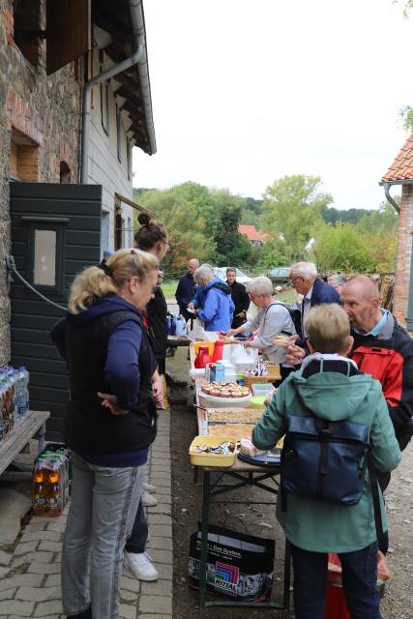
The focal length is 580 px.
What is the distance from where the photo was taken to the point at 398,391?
115 inches

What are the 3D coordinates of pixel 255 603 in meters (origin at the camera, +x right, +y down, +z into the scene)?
(0.28, 1.68, 3.32)

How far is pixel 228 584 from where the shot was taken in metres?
3.34

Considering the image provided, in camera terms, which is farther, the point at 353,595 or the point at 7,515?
the point at 7,515

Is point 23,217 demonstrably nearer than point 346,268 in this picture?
Yes

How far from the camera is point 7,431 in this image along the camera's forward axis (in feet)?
13.2

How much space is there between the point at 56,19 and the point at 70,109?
147 centimetres

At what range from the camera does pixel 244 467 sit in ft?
10.1

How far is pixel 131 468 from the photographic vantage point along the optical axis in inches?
97.7

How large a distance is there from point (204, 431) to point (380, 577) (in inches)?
49.7

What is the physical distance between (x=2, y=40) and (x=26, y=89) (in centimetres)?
75

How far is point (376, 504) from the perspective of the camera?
8.18 ft

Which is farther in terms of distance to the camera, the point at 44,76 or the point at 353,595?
the point at 44,76

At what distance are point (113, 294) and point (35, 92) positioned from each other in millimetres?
4017

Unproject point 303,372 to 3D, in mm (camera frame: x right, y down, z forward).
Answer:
(410, 268, 2459)

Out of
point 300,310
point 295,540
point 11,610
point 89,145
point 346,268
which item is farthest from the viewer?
point 346,268

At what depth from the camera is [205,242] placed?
2349 inches

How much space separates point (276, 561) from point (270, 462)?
4.03ft

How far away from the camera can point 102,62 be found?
10.3 metres

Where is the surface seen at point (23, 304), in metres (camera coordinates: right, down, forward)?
(-1.66, -0.05, 5.27)

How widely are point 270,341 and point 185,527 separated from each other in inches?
72.1

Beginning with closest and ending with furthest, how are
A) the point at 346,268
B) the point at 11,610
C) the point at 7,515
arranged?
the point at 11,610 → the point at 7,515 → the point at 346,268

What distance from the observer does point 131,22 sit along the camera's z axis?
7691mm
